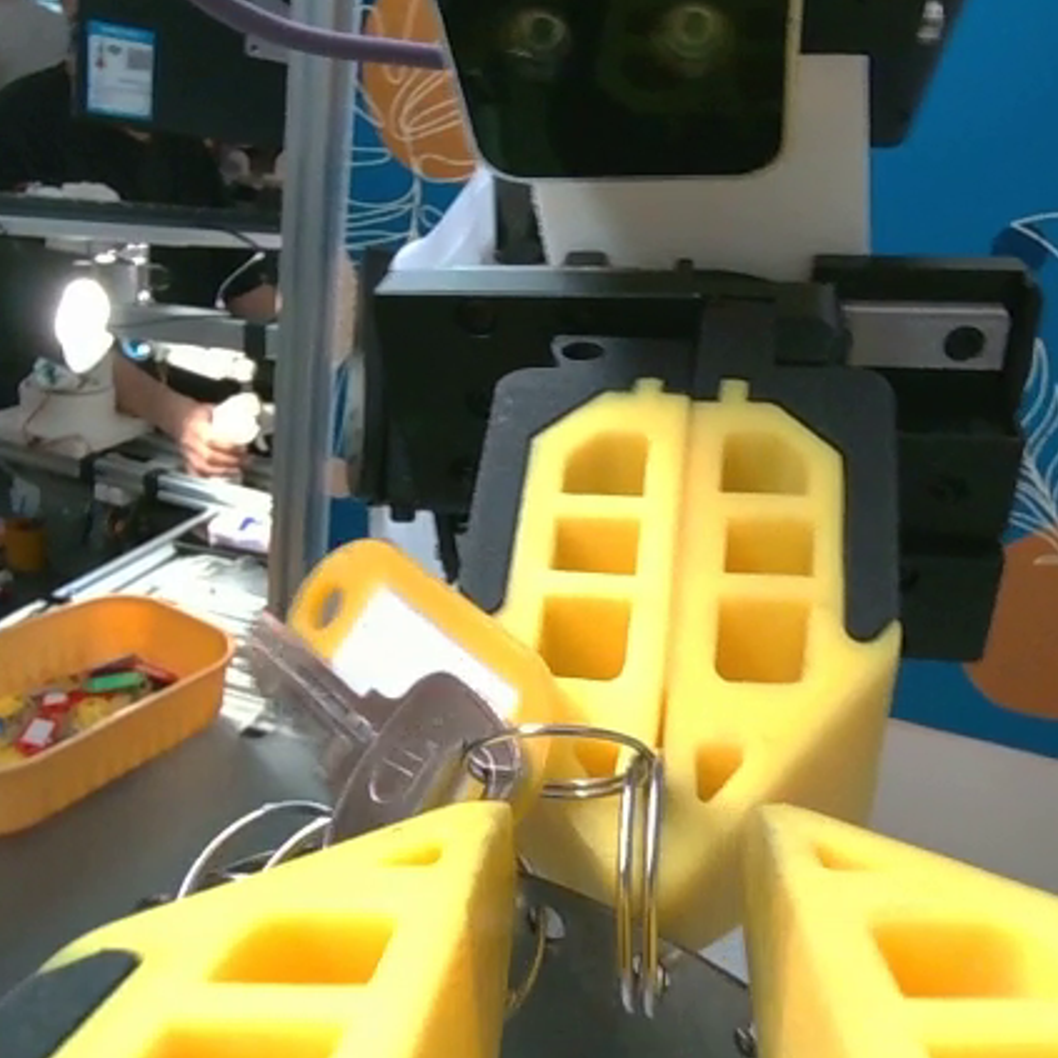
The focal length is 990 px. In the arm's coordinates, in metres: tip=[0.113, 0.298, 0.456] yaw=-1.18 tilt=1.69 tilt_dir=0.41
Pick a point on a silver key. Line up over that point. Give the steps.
Silver key: at (408, 771)
Going straight down, the gripper lands at: (630, 854)
Error right in the image ≈ -0.023 m
Error up in the image ≈ 0.006 m
Image right, in the arm's axes = (cos(yaw), sin(yaw)) = (cos(-1.18), sin(-1.18)) = (0.381, -0.925)
Image up, in the arm's axes = (-sin(yaw), cos(yaw)) = (0.925, 0.381)
Move = error right × image right + error up × image up = -0.023 × (0.381, -0.925) + 0.006 × (0.925, 0.381) = (-0.003, 0.024) m
Goal = tip + move = (0.113, 0.298) + (-0.003, 0.024) = (0.110, 0.322) m
Distance to move = √((-0.003)² + 0.024²) = 0.024 m
Lined up to begin with (within 0.02 m)? 0.024 ≥ 0.02, so no
